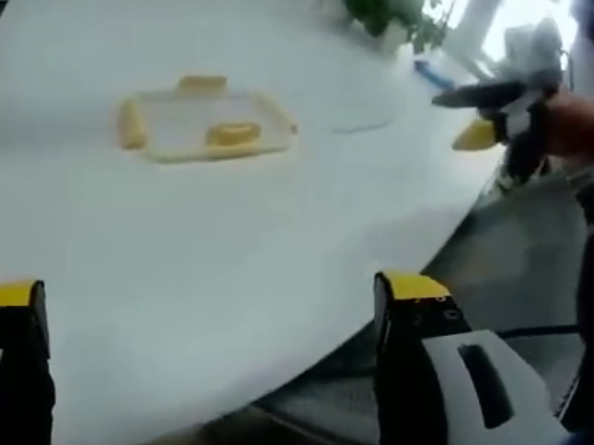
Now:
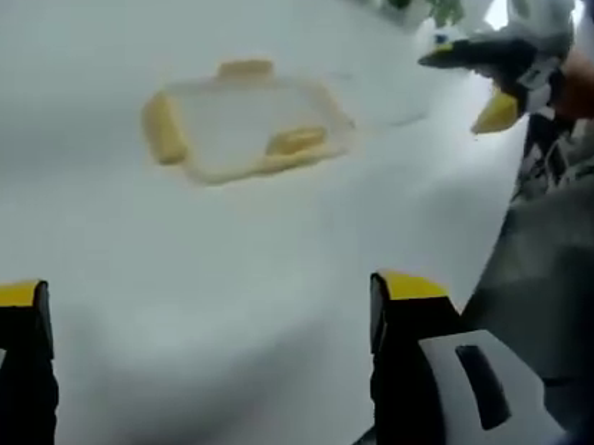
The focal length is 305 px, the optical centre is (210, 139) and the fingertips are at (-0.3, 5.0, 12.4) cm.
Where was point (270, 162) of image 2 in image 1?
[215, 152]
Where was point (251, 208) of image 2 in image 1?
[191, 183]
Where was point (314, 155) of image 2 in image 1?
[256, 149]
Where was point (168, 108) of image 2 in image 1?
[134, 108]
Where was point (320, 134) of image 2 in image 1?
[252, 129]
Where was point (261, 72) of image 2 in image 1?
[216, 85]
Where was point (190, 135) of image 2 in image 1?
[149, 128]
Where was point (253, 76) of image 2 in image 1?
[209, 88]
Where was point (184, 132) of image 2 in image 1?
[144, 126]
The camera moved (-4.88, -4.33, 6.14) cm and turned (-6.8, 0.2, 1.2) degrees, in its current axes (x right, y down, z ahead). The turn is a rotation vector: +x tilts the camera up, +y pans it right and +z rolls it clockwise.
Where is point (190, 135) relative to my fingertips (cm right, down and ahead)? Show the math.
Same point in image 1: (149, 128)
Lens distortion: small
Corrected for the turn = (149, 128) rotated by (6.8, -0.2, -1.2) degrees = (147, 93)
Parallax in x = 147 - 190 = -43 px
Pixels from centre = 147 - 210 = -63 px
Depth = (focal length × move right - pixels from centre × move ahead) / parallax = (305 × (-4.88) - (-63) × 6.14) / (-43) = (-1488.4 - (-386.82)) / (-43) = -1101.58 / (-43) = 25.6 cm
Right of the camera = (x - centre x) × depth / focal length = (190 - 210) × 25.6 / 305 = -1.7 cm
Down from the camera = (y - centre y) × depth / focal length = (135 - 139) × 25.6 / 305 = -0.3 cm
Offset = (right, down, depth) - fingertips = (-1.7, -0.3, 25.6) - (-0.3, 5.0, 12.4) = (-1.4, -5.3, 13.2) cm
Would closing now pinch that exact spot? no
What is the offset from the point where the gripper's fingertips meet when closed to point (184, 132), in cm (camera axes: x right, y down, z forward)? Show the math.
Same point in image 1: (144, 126)
Lens distortion: small
Corrected for the turn = (144, 126) rotated by (6.8, -0.2, -1.2) degrees = (141, 91)
Parallax in x = 141 - 184 = -43 px
Pixels from centre = 141 - 210 = -69 px
Depth = (focal length × move right - pixels from centre × move ahead) / parallax = (305 × (-4.88) - (-69) × 6.14) / (-43) = (-1488.4 - (-423.66)) / (-43) = -1064.74 / (-43) = 24.8 cm
Right of the camera = (x - centre x) × depth / focal length = (184 - 210) × 24.8 / 305 = -2.1 cm
Down from the camera = (y - centre y) × depth / focal length = (132 - 139) × 24.8 / 305 = -0.6 cm
Offset = (right, down, depth) - fingertips = (-2.1, -0.6, 24.8) - (-0.3, 5.0, 12.4) = (-1.8, -5.6, 12.4) cm
Would closing now pinch that exact spot? no
